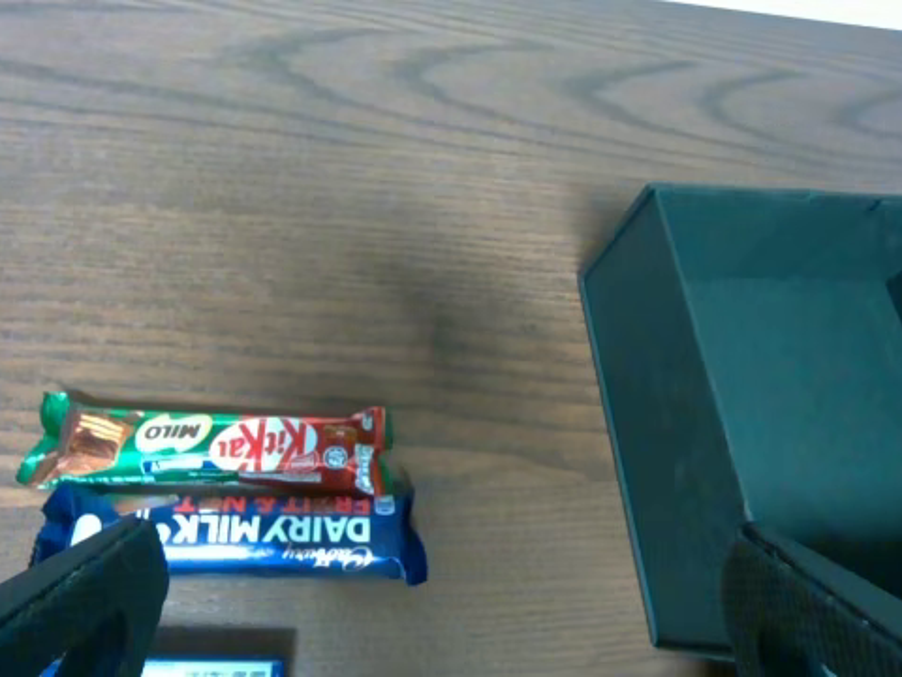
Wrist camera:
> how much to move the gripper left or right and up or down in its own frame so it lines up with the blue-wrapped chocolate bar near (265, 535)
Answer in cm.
Left by 6.5 cm, then down by 9.5 cm.
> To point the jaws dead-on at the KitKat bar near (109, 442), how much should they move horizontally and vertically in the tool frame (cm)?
Left by 12.5 cm, then down by 6.5 cm.
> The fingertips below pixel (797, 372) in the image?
Yes.
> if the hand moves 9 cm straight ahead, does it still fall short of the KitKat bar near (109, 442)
Yes.
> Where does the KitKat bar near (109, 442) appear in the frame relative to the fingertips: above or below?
Above.
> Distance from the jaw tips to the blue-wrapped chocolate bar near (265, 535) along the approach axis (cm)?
10.2 cm.
